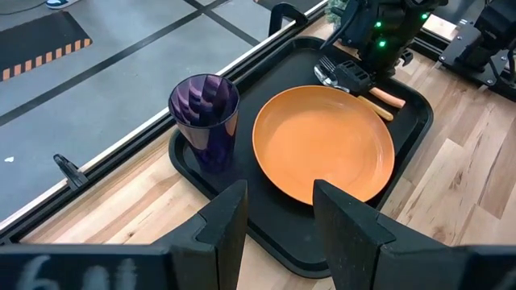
Operator: Report the distance the cup seen at (205, 97) lies ahead of the fingertips along the gripper's heading. Tell me briefly.
Robot: 27.3 centimeters or so.
Operator: Would the jaws have to travel up or down in the wrist-cam image to be aimed directly at the tray seen at (282, 229)? Answer in a sentence.
Robot: Move the hand down.
Operator: Tell me whether the jaws would still fall short of the tray seen at (282, 229) once pushed 50 centimeters along their axis.
Robot: no
Operator: Checking alignment with the cup seen at (205, 97): does the arm go left or right? Tell me briefly.
Robot: Should be left.
